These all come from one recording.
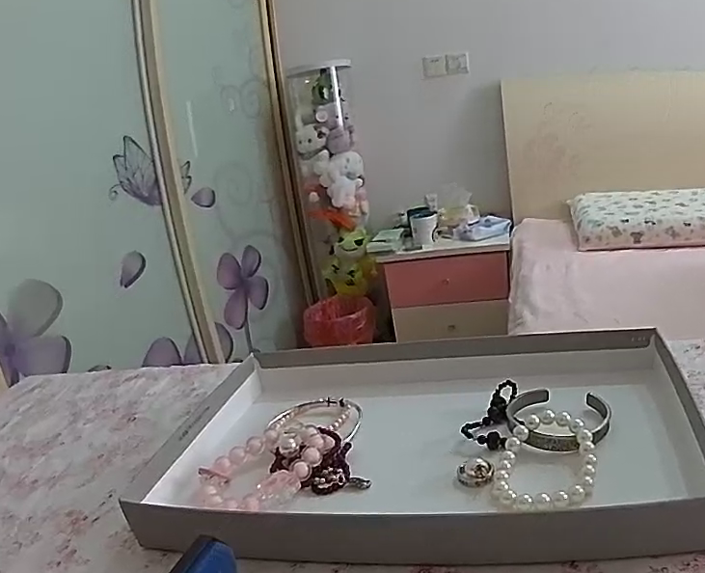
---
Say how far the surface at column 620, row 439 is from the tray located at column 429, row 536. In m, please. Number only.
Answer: 0.15
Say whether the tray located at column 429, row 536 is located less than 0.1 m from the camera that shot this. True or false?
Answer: false
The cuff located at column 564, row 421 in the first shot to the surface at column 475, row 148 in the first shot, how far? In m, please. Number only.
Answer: 2.04
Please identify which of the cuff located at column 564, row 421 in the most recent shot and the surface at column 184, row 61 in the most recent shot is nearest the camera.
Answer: cuff located at column 564, row 421 in the most recent shot
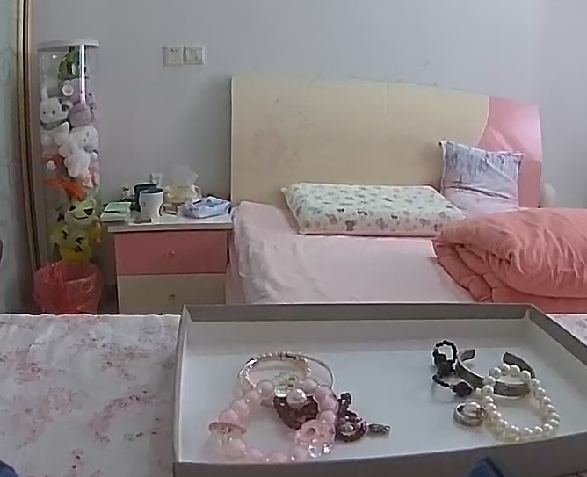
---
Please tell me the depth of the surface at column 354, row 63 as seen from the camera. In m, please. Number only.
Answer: 2.30
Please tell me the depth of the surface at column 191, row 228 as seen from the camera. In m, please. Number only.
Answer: 2.00
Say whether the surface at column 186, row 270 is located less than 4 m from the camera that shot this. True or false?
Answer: true
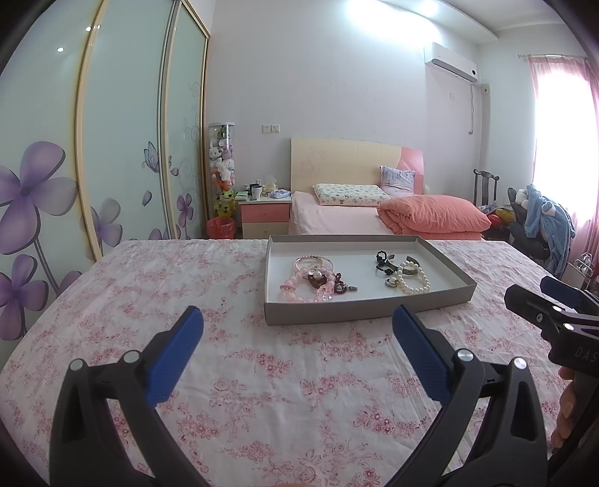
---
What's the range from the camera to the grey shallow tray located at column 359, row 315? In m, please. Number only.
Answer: 0.27
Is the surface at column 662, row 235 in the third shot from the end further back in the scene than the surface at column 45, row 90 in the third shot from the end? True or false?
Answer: true
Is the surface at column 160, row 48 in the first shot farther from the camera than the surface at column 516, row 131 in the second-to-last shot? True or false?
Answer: false
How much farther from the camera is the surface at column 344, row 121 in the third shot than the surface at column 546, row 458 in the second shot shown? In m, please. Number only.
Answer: 1.80
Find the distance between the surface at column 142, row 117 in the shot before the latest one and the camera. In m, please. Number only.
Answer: 2.21
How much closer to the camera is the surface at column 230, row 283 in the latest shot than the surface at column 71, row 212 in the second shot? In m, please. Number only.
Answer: 1.69
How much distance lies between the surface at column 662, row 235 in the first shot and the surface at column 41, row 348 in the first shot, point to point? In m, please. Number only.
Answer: 1.72
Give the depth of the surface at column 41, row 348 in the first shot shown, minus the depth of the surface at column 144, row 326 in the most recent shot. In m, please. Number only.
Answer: 0.93
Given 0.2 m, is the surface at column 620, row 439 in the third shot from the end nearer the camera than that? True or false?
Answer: false
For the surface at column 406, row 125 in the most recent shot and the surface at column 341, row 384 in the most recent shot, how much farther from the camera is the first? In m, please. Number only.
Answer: 1.92
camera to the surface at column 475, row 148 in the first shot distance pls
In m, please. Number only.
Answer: 2.25
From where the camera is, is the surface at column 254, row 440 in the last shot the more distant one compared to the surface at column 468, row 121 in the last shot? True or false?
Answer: false
